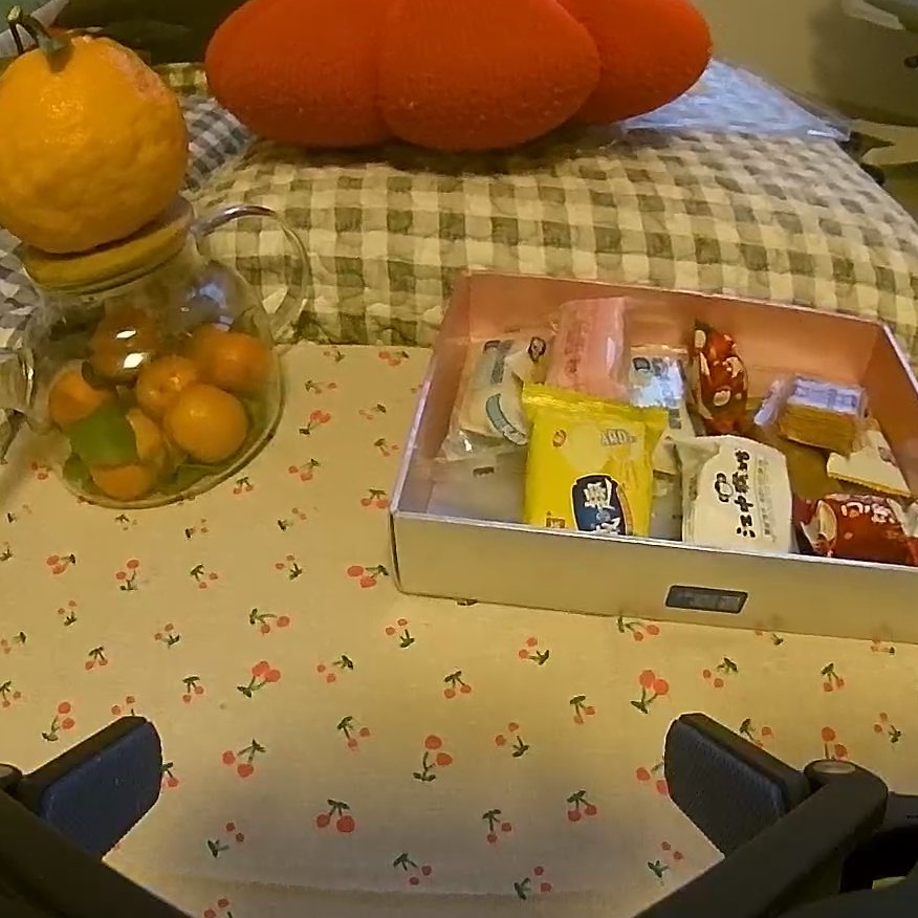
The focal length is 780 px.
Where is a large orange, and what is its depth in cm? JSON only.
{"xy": [80, 143], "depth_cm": 25.9}
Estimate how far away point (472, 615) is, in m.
0.318
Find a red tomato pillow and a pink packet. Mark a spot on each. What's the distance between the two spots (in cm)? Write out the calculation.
Red tomato pillow: at (461, 53), depth ≈ 38.2 cm
Pink packet: at (587, 342), depth ≈ 36.3 cm
Difference in the image plane ≈ 18.9 cm
Depth difference = 38.2 - 36.3 = 1.9 cm
Distance = sqrt(difference in the image plane^2 + depth difference^2) = sqrt(18.9^2 + 1.9^2) = 19.0 cm
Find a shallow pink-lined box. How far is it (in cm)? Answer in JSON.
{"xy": [681, 587], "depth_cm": 29.0}
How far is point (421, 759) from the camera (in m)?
0.275
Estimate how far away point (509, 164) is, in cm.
46.4
